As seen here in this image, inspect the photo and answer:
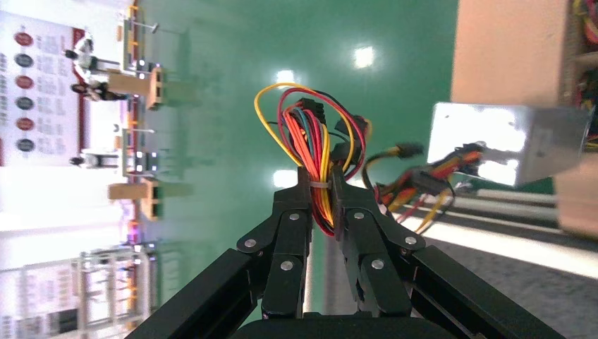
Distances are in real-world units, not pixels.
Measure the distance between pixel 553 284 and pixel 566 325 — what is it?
52 mm

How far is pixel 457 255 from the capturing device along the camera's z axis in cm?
52.2

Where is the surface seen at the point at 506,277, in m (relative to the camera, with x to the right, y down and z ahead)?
(0.314, 0.158, 0.461)

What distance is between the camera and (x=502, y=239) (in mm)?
399

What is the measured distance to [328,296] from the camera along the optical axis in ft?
2.571

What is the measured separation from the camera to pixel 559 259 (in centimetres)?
34.9

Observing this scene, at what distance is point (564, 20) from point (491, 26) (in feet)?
0.262

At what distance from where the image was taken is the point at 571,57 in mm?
341

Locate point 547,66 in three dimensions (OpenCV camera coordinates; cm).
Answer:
(29.2, -12.6, 35.9)

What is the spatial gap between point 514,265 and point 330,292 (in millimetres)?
439

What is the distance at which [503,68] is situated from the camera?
1.308ft

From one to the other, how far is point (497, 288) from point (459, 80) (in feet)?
1.066

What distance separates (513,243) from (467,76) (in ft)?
0.778

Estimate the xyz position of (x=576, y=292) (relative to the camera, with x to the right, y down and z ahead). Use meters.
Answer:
(0.358, 0.154, 0.394)

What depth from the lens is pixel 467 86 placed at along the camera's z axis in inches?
17.38

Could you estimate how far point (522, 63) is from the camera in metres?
0.381

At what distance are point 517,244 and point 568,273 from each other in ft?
0.289

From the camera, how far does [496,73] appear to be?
0.408m
